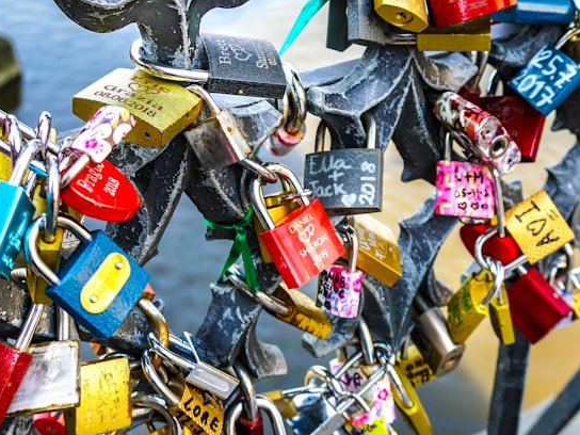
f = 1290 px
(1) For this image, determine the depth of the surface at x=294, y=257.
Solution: 63.3 cm
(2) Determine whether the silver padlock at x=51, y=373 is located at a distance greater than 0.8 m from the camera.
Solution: no
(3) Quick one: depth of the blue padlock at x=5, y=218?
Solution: 52.3 cm
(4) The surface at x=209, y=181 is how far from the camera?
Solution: 63.5 cm
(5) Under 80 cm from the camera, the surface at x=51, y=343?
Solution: yes
